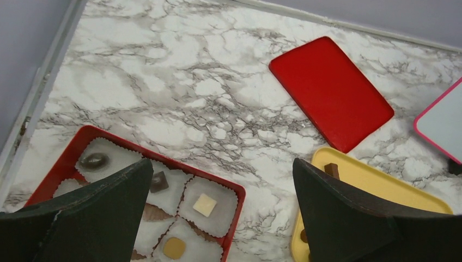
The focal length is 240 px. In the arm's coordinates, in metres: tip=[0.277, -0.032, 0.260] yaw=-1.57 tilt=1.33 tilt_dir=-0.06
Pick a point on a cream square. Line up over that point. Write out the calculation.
Cream square: at (204, 204)
Going straight down, the gripper lands at: (193, 212)
Offset right in the image ≈ 0.015 m
Offset up in the image ≈ 0.010 m
Image right, in the arm's axes = (cos(yaw), sin(yaw)) = (cos(-1.57), sin(-1.57)) = (0.001, -1.000)
Image up, in the arm's axes = (-sin(yaw), cos(yaw)) = (1.000, 0.001)
Move = offset right × image right + offset up × image up = 0.015 × (0.001, -1.000) + 0.010 × (1.000, 0.001) = (0.010, -0.015) m
Goal = tip + move = (0.277, -0.032) + (0.010, -0.015) = (0.287, -0.047) m
Length of the move = √(0.010² + (-0.015)²) = 0.018 m
Lined up before the move (within 0.02 m)? 0.018 < 0.02, so yes
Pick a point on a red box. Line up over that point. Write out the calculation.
Red box: at (63, 171)
Going straight down, the gripper lands at: (193, 212)
Offset right in the image ≈ -0.182 m
Offset up in the image ≈ 0.047 m
Image right, in the arm's axes = (cos(yaw), sin(yaw)) = (cos(-1.57), sin(-1.57)) = (0.001, -1.000)
Image up, in the arm's axes = (-sin(yaw), cos(yaw)) = (1.000, 0.001)
Move = offset right × image right + offset up × image up = -0.182 × (0.001, -1.000) + 0.047 × (1.000, 0.001) = (0.047, 0.182) m
Goal = tip + move = (0.277, -0.032) + (0.047, 0.182) = (0.324, 0.150) m
Length of the move = √(0.047² + 0.182²) = 0.188 m
Lined up before the move (within 0.02 m)? 0.188 ≥ 0.02, so no
